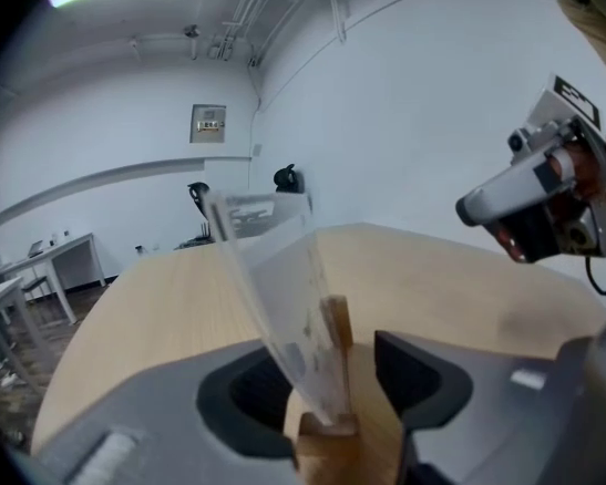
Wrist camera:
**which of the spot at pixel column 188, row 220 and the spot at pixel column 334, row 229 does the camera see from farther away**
The spot at pixel column 188, row 220

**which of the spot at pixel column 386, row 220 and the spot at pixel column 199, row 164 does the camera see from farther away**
The spot at pixel column 199, row 164

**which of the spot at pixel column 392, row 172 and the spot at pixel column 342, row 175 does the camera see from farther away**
The spot at pixel column 342, row 175

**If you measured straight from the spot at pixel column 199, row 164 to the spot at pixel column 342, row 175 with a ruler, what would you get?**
2181 mm

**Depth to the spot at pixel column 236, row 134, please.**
2222 mm

